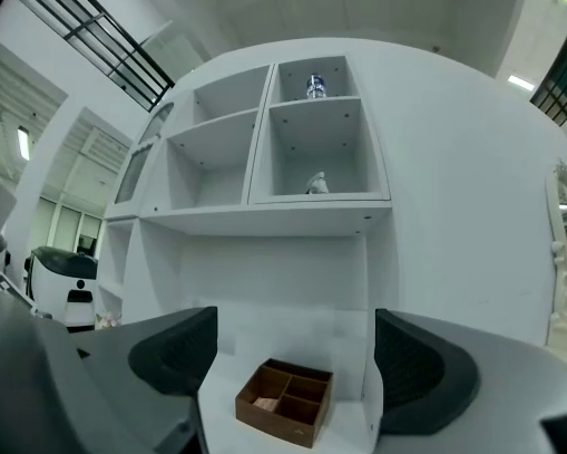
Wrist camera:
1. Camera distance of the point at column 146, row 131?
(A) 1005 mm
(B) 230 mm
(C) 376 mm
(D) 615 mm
D
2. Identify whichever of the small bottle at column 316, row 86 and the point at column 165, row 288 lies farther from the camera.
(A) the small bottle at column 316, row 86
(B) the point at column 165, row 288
B
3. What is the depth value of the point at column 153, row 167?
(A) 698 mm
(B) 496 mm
B
